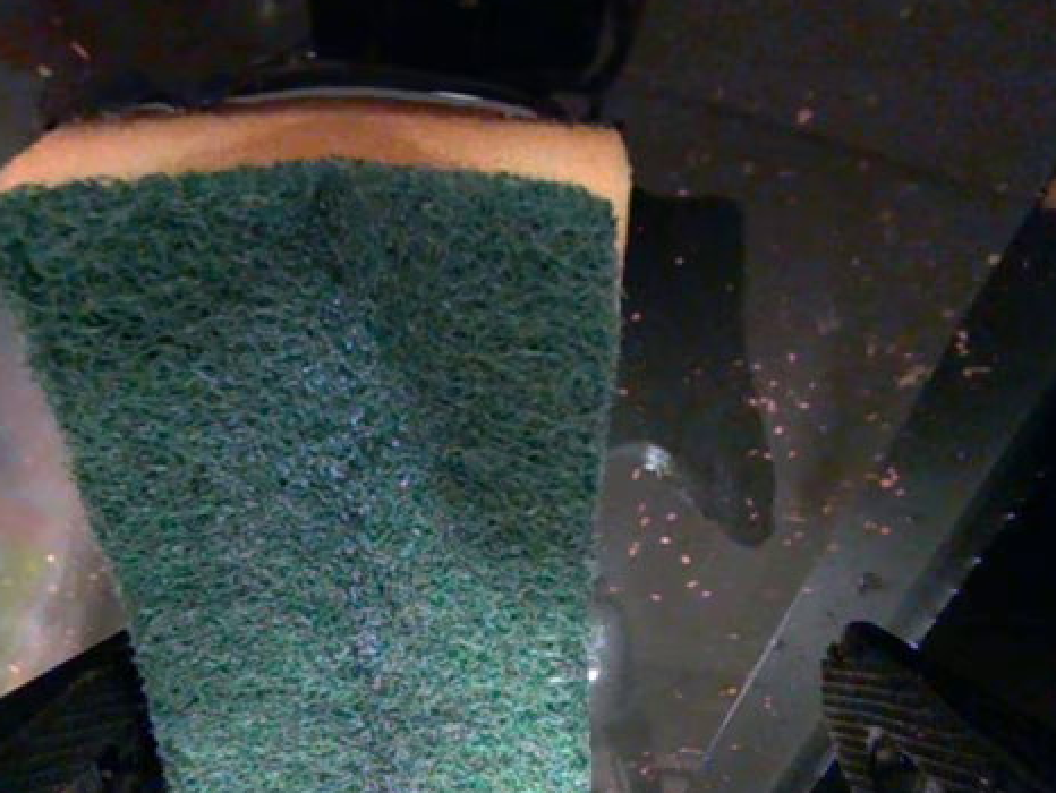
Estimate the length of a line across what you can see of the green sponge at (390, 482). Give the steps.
Real size ≈ 4.5 cm
Opposite edges: (78, 481), (597, 484)
Apparent size = sqrt((597 - 78)^2 + (484 - 481)^2) = 519 px
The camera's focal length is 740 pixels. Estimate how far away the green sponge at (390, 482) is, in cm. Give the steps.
Depth = focal length * real size / apparent size = 740 * 4.5 / 519 = 6.4 cm
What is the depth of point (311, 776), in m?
0.086
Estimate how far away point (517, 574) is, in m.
0.075
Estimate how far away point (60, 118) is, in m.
0.077
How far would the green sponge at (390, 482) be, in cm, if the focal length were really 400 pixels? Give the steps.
Depth = focal length * real size / apparent size = 400 * 4.5 / 519 = 3.5 cm
